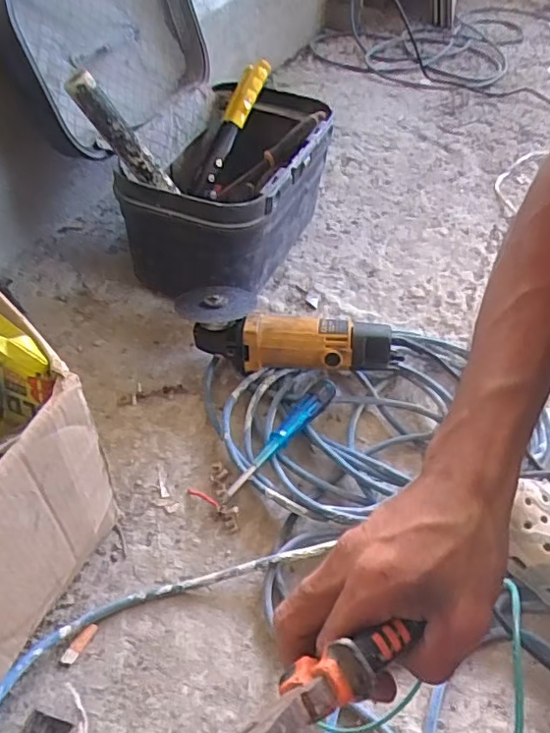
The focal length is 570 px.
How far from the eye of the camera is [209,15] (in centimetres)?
97.3

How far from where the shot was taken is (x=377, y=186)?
100.9cm

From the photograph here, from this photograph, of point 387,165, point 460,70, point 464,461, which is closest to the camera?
point 464,461

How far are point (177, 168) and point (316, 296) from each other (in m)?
0.268

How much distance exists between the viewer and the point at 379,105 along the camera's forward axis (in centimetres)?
118.0

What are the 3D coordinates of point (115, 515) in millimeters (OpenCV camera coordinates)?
(-156, 146, 556)

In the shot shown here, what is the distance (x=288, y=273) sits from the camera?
33.07 inches

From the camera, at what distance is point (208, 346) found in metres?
0.676

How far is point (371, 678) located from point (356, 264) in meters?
0.696

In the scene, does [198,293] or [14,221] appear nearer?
[198,293]

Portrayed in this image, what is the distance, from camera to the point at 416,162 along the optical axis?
105.4 centimetres

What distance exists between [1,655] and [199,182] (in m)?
0.638

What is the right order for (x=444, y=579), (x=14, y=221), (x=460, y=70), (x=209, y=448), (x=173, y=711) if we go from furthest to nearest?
(x=460, y=70), (x=14, y=221), (x=209, y=448), (x=173, y=711), (x=444, y=579)

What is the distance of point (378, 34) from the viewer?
140.5 cm

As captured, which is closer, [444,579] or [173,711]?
[444,579]

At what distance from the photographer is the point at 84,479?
460 mm

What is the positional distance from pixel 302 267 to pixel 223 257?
0.196 meters

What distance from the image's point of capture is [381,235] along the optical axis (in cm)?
92.0

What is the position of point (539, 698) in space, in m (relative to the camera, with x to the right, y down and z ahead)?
(0.225, 0.281, 0.482)

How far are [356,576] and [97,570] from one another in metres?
0.341

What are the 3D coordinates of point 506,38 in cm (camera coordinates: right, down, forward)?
(60.8, -86.1, 149.2)

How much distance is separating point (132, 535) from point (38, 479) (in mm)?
185

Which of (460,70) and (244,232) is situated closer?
(244,232)
